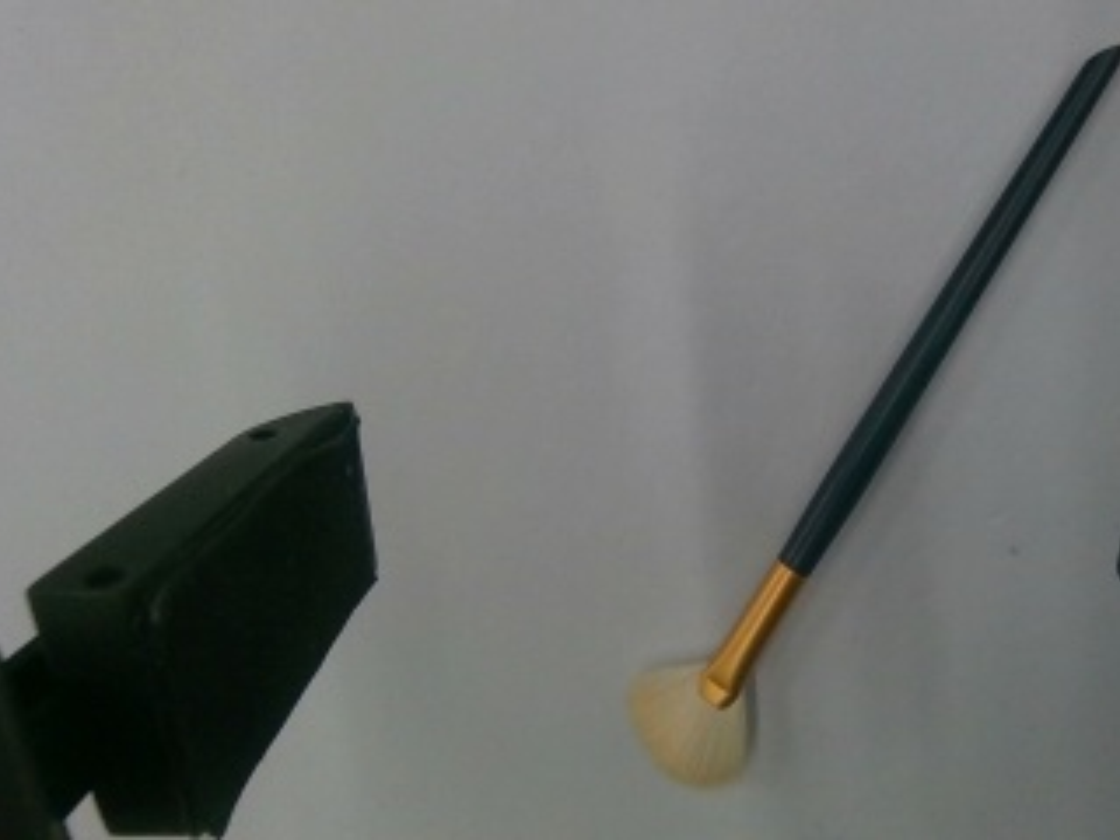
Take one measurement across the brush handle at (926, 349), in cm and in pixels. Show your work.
True span ≈ 11.2 cm
Edges: (791, 569), (1112, 47)
Span in the image = √((1112 − 791)² + (569 − 47)²) = 613 px
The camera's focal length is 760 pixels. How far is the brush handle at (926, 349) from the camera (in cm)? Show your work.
Distance from the camera = focal length × true span ÷ span in the image = 760 × 11.2 ÷ 613 = 13.9 cm
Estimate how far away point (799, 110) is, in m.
0.15
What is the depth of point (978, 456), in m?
0.15
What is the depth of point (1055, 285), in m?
0.14
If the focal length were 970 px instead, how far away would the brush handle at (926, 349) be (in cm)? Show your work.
Distance from the camera = focal length × true span ÷ span in the image = 970 × 11.2 ÷ 613 = 17.7 cm
